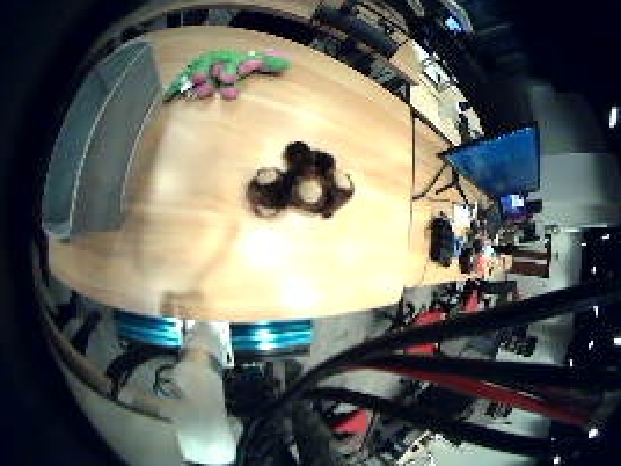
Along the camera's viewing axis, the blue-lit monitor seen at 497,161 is 37.4 centimeters out.
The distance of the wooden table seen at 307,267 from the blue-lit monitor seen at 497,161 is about 77.1 centimeters.
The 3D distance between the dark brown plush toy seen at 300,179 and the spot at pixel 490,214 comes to 138.5 centimeters.
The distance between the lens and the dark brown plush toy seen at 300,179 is 24.3 centimeters.
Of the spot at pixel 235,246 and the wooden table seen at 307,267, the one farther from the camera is the wooden table seen at 307,267.
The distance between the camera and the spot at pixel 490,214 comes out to 80.7 centimeters.
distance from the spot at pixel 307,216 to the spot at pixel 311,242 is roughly 5.9 centimeters
